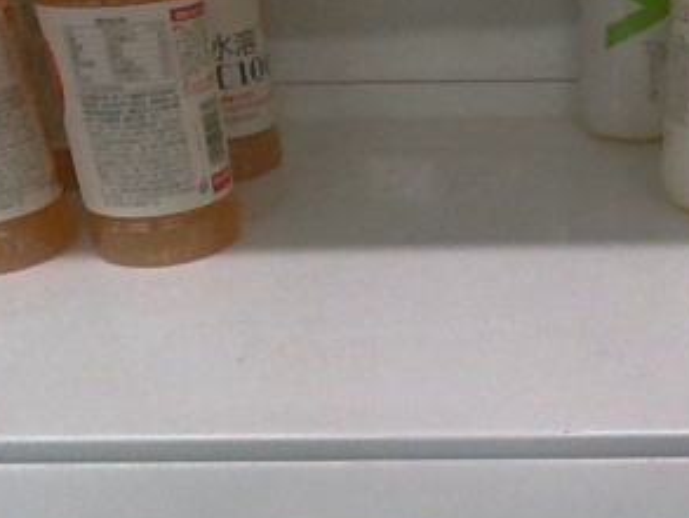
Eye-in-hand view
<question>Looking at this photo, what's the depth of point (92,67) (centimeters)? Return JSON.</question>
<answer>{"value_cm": 38.8}</answer>
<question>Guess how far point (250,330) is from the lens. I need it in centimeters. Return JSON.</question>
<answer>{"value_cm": 36.0}</answer>
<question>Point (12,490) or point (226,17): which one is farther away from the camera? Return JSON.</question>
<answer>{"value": "point (226,17)"}</answer>
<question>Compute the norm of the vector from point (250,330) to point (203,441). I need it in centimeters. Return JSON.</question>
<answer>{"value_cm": 6.8}</answer>
